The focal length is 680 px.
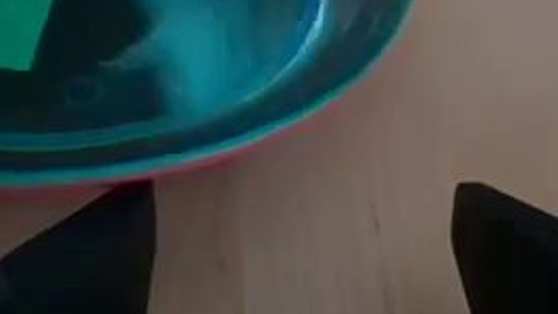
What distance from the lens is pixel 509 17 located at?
18.2cm

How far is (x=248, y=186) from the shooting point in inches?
4.92

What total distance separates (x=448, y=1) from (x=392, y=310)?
98mm

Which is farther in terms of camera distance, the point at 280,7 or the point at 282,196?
the point at 280,7

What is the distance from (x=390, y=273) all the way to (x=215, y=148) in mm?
38

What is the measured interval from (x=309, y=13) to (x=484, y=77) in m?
0.045

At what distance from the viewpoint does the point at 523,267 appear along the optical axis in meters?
0.086

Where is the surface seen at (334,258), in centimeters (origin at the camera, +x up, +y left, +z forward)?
(-1.7, -0.9, 11.9)

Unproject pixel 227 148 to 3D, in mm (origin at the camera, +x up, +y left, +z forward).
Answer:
(2, 9, 123)

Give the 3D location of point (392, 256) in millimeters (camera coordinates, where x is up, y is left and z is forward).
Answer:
(-17, -20, 122)

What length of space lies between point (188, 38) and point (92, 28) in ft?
0.068

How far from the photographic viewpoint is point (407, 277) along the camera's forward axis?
12.0cm

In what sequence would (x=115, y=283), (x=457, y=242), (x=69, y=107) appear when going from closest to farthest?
(x=115, y=283) → (x=457, y=242) → (x=69, y=107)

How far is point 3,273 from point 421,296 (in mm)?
72

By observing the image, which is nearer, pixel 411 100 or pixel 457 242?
pixel 457 242

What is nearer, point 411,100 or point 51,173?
point 51,173

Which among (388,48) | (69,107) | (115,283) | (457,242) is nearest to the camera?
(115,283)

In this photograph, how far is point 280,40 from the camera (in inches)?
6.04

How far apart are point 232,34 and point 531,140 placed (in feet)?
0.232

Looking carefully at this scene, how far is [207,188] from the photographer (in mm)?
123

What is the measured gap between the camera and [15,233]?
111 millimetres

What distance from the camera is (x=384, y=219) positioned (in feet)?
0.418

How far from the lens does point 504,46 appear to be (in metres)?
0.173
